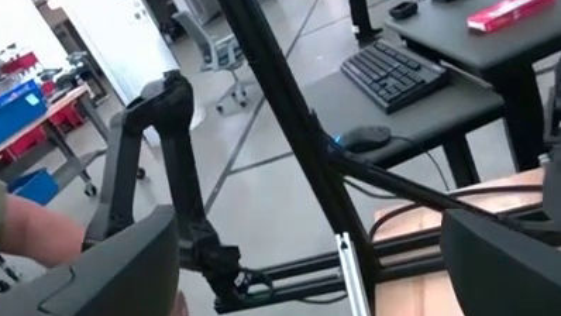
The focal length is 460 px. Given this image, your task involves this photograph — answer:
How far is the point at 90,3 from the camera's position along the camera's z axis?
173.64 inches

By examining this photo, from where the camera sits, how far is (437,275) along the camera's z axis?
676mm

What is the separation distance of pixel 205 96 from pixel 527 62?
4.955 metres

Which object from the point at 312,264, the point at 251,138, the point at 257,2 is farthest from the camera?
the point at 251,138

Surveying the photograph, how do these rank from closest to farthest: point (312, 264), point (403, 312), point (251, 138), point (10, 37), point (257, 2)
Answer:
point (257, 2)
point (403, 312)
point (312, 264)
point (251, 138)
point (10, 37)

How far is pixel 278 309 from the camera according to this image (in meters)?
2.123

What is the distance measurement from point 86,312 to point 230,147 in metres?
4.207

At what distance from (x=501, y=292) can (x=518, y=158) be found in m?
0.990

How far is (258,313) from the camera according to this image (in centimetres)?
216.8

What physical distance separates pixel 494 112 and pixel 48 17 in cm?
547.0

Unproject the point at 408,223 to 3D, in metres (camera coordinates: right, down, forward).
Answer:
(0.218, 0.112, 0.785)

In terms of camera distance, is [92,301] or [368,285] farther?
[368,285]

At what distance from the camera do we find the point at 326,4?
19.156 feet

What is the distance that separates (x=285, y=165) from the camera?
3417mm

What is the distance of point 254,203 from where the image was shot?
10.309 ft

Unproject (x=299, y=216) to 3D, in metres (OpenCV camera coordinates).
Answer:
(0.113, 0.348, 2.748)

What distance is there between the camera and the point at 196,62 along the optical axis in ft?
19.861

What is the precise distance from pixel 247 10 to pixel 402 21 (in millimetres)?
877

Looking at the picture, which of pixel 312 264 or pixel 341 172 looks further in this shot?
pixel 312 264

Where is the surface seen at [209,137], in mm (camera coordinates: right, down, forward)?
(-745, -215, 4775)

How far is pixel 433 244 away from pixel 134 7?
15.305ft

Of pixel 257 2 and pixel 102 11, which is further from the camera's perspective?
pixel 102 11

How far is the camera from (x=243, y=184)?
3491mm
